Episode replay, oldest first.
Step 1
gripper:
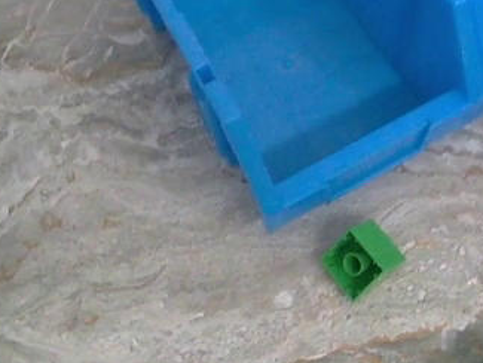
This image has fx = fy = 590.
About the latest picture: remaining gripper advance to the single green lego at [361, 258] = 0.198m
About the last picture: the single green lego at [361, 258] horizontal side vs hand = Right
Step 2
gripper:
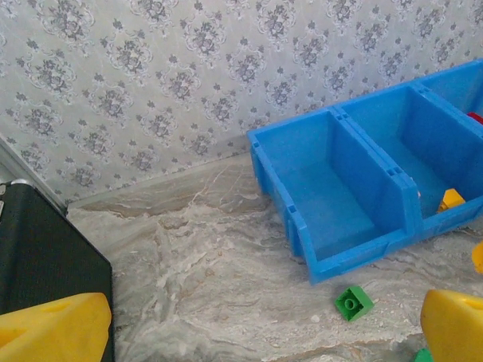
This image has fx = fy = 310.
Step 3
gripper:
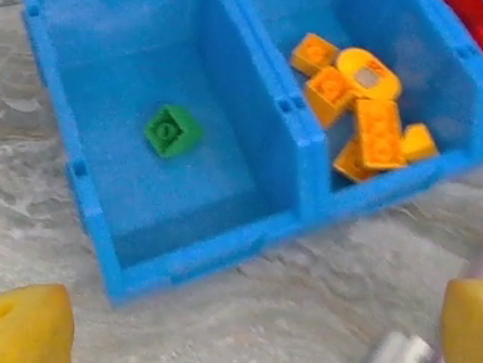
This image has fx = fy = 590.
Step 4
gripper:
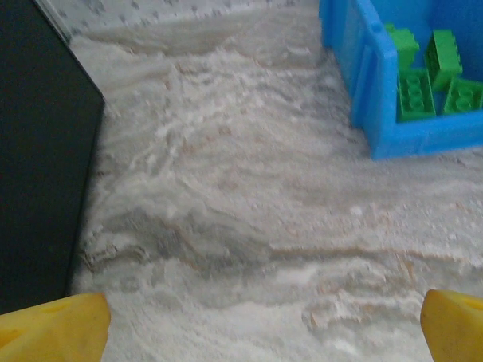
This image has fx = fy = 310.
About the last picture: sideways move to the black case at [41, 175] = Left by 0.180m
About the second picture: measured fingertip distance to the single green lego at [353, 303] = 0.342m
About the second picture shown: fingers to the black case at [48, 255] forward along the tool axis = 0.193m
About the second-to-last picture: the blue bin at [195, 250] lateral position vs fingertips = Left by 0.039m
